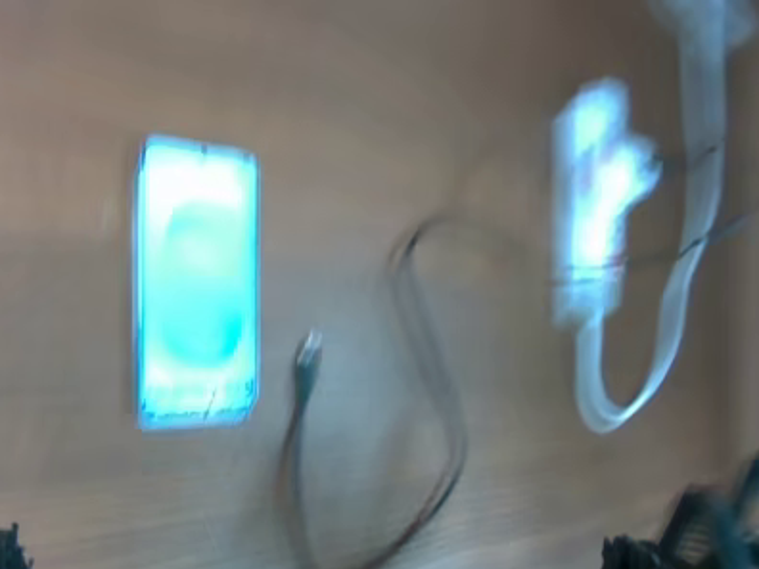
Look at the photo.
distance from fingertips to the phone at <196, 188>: 284 mm.
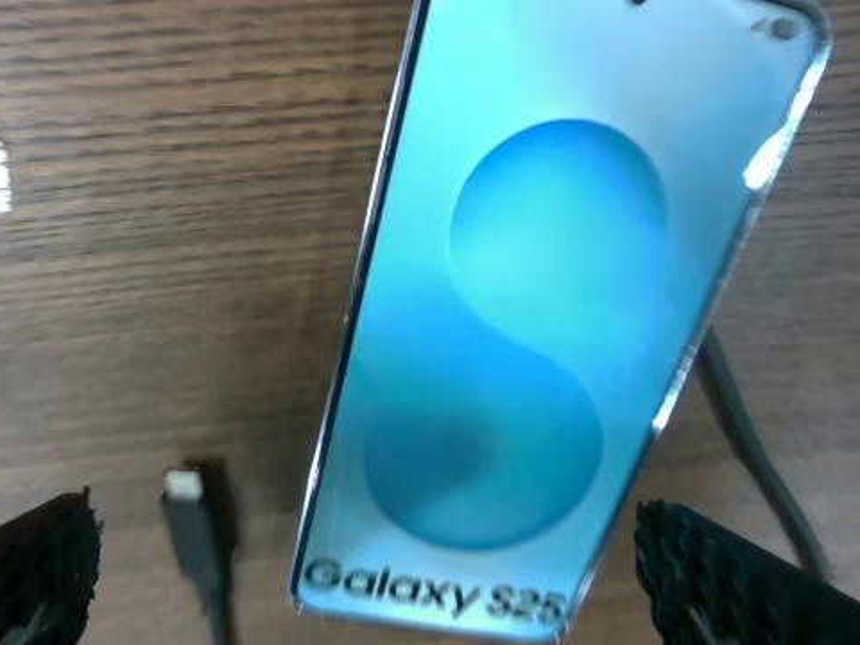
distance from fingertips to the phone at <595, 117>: 79 mm.
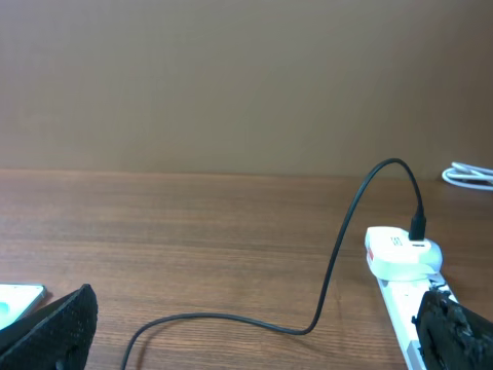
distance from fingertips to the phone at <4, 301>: 359 mm.
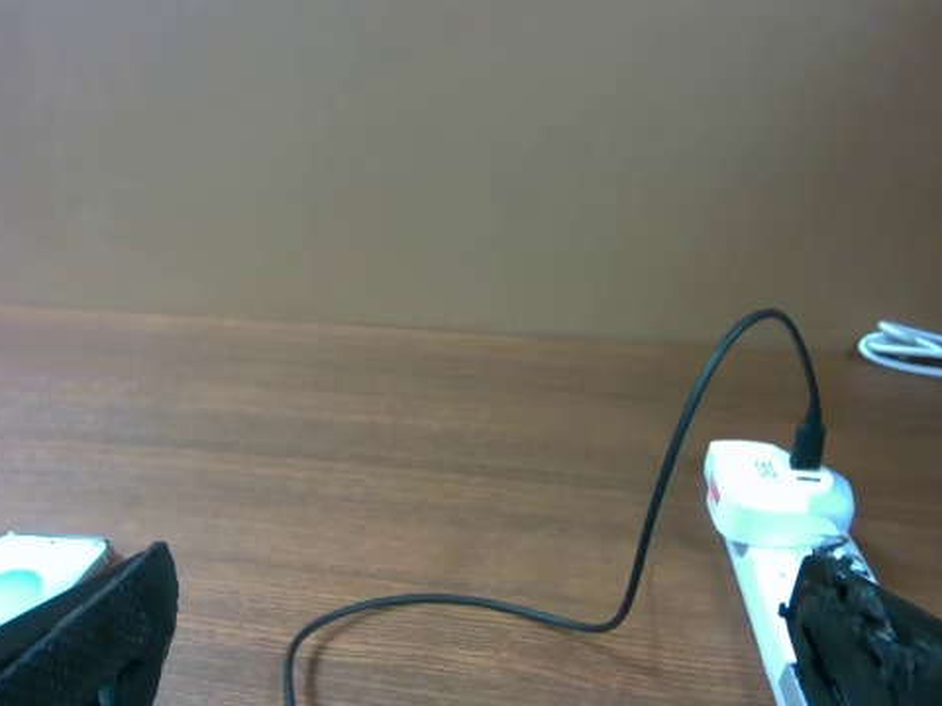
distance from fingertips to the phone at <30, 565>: 345 mm.
